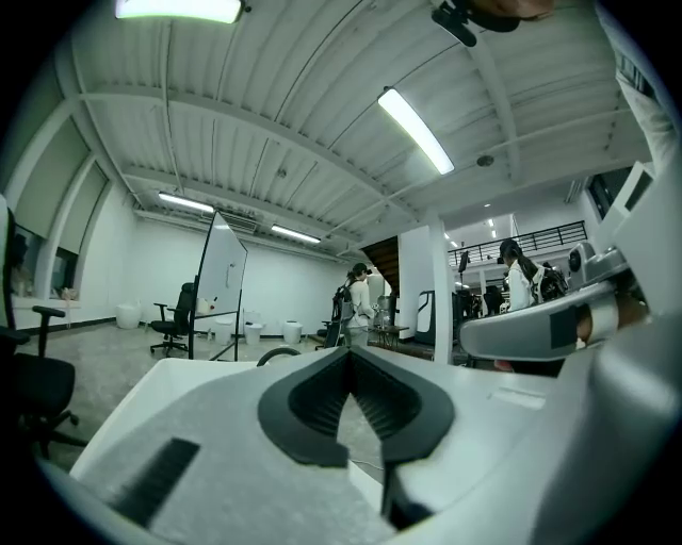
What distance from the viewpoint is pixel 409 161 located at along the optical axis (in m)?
1.874

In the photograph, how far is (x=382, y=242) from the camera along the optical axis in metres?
4.301

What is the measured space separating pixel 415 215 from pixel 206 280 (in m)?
3.317

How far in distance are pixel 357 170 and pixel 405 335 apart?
3120 millimetres

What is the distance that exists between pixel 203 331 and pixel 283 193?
3579mm

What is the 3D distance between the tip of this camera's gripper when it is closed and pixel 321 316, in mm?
5087

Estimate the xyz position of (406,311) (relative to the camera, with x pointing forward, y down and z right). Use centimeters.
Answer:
(318.5, 86.6, 125.6)

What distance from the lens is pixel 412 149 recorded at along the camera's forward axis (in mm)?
1680

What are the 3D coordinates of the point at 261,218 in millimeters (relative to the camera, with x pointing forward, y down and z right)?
(3431, -1204, -1980)

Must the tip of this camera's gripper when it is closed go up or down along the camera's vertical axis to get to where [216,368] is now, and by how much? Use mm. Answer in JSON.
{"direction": "down", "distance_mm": 592}

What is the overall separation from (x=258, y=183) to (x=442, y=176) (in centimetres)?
297.3

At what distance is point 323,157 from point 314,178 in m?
0.655

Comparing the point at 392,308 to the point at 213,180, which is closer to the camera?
the point at 213,180

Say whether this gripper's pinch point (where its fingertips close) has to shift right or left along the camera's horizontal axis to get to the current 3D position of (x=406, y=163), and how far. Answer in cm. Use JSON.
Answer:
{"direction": "right", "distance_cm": 82.5}

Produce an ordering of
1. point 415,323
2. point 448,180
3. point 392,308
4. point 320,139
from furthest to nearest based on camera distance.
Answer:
point 392,308 → point 415,323 → point 448,180 → point 320,139

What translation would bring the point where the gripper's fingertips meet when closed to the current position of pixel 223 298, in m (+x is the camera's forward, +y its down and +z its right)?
(1.328, 0.248, -1.295)

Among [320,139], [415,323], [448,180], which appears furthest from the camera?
[415,323]

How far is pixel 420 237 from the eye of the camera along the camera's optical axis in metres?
3.308

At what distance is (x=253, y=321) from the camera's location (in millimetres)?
3578

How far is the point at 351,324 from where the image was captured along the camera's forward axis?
5.866 feet

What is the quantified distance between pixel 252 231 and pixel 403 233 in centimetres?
356.6

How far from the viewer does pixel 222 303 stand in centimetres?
141.6

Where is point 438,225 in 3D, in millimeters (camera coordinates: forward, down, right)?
(2598, -803, 1647)

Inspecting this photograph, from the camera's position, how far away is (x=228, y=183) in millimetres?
2274

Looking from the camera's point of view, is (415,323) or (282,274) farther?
(282,274)

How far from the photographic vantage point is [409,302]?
3.214 m

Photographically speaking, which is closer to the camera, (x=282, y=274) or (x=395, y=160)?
(x=395, y=160)
